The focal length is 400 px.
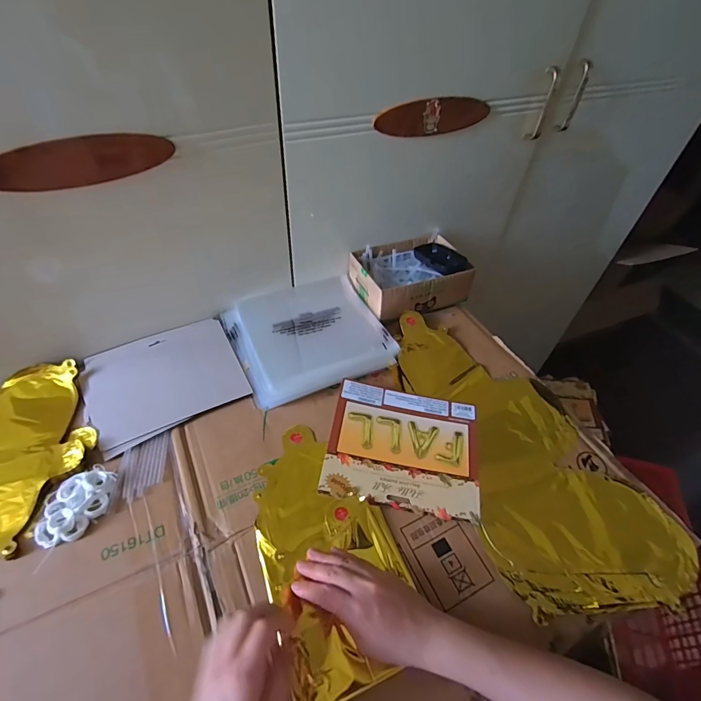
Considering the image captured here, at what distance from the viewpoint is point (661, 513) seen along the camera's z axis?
0.499 m

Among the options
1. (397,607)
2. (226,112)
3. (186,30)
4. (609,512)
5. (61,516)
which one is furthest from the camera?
(226,112)

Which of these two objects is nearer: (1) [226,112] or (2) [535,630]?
(2) [535,630]

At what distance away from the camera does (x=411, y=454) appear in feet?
1.692

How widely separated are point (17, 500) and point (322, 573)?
0.359m

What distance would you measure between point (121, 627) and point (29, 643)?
81 mm

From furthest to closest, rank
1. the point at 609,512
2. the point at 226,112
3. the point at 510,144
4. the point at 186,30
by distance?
the point at 226,112, the point at 186,30, the point at 510,144, the point at 609,512

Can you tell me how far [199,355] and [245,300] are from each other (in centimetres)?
12.3

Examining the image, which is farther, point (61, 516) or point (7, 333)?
point (7, 333)

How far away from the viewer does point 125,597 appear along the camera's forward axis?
39.9 cm

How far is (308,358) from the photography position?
60.9 centimetres

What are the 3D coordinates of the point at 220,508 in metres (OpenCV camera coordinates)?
(-0.152, 0.184, 0.461)

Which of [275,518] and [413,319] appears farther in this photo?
[413,319]

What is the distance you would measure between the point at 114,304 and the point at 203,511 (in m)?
0.381

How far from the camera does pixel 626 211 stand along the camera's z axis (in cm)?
109.7

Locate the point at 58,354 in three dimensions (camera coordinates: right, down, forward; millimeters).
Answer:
(-440, 6, 595)

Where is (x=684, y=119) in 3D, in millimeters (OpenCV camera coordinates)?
(764, -528, 905)

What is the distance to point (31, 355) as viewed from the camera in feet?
1.865

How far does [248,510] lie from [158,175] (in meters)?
0.520

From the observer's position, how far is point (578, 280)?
129.9cm

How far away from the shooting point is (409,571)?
1.417ft

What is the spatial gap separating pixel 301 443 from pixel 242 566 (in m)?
0.153

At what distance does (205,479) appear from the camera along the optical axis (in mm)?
483
